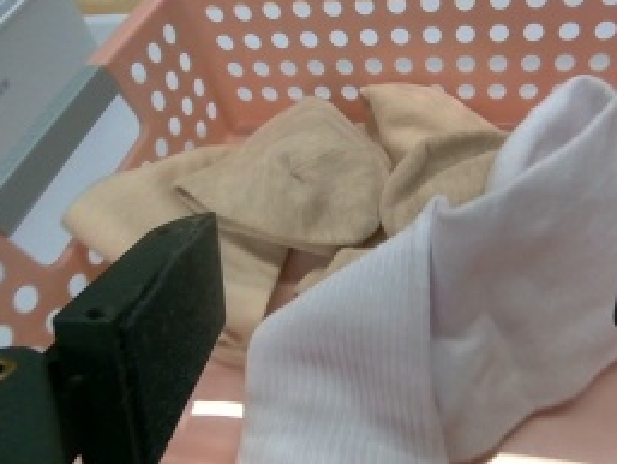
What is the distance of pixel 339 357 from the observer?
0.154m

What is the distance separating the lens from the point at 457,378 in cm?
15.4

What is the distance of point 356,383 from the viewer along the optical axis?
6.08 inches

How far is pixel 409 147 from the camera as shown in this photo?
0.225 meters

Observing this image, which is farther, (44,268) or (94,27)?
(94,27)

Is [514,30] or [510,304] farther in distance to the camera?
[514,30]

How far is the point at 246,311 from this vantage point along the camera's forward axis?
0.200 m

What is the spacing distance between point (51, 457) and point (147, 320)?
22 mm

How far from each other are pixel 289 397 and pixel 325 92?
0.166 m

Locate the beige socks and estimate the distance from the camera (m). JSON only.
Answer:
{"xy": [291, 179], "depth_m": 0.218}

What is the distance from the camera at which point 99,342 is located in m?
0.065

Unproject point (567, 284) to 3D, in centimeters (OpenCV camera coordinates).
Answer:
(8.2, 1.7, 15.5)

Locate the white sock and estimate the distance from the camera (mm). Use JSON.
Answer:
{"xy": [519, 251], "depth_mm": 147}

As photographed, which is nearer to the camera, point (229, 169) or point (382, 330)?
point (382, 330)

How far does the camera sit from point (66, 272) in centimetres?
20.5

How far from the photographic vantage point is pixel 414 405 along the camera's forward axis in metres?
0.149

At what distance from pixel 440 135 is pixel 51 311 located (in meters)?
0.164

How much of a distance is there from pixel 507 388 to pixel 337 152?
115mm

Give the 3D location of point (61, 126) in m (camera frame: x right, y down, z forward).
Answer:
(-0.090, -0.039, 0.204)
